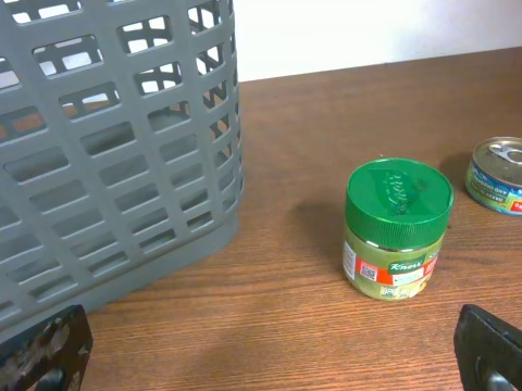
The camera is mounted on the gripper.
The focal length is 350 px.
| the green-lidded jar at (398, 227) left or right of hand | Right |
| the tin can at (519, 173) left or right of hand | Right |
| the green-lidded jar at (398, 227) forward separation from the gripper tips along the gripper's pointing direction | 10.7 cm |
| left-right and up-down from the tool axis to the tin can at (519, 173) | 21.0 cm to the right; 3.8 cm down |
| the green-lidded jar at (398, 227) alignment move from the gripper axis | 7.1 cm to the right; 3.1 cm down |
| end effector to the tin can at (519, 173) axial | 21.4 cm |
